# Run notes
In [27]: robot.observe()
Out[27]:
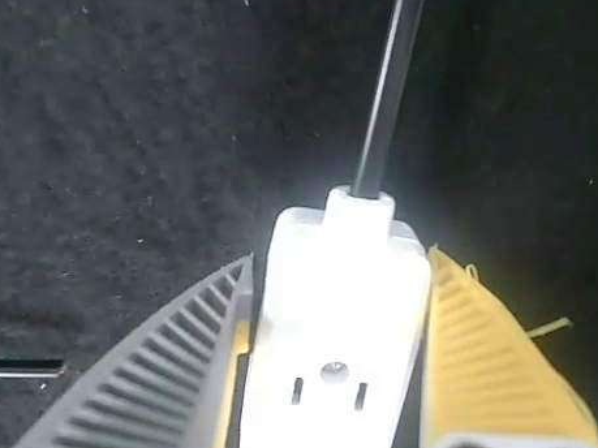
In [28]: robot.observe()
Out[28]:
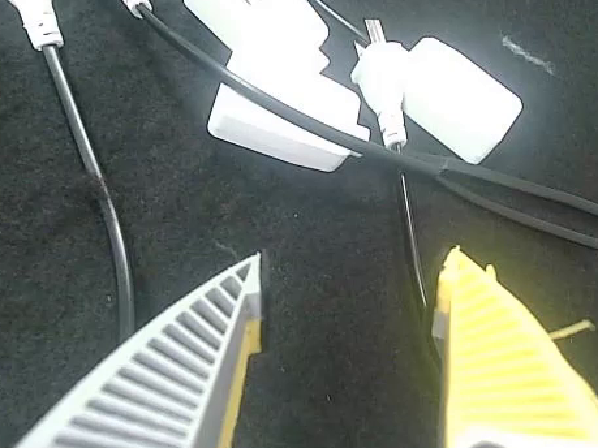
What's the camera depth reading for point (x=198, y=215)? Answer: Its depth is about 19.6 centimeters.
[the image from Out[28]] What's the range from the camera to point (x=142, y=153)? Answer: Its depth is about 19.9 centimeters.
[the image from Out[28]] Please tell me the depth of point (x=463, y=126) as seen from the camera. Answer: Approximately 21.6 centimeters.
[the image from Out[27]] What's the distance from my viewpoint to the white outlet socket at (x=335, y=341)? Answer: The depth is 11.6 centimeters.
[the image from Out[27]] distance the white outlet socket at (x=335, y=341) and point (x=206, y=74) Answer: Somewhere around 6.1 centimeters.
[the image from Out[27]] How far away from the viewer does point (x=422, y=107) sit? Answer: It's roughly 12.6 centimeters from the lens.
